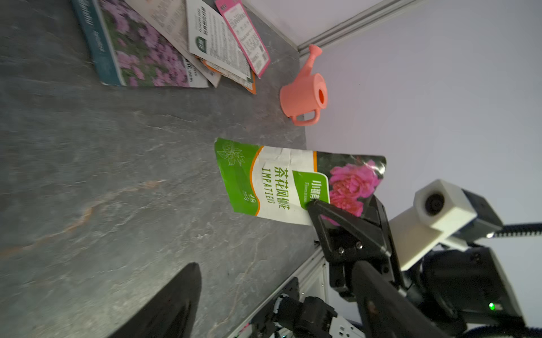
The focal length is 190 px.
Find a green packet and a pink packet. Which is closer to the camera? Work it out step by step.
Green packet: at (273, 178), depth ~ 19.6 cm
Pink packet: at (232, 11), depth ~ 46.0 cm
Compare the depths: 19.6 < 46.0
Answer: green packet
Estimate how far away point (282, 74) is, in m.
0.616
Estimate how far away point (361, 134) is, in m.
0.661
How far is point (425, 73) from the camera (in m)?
0.550
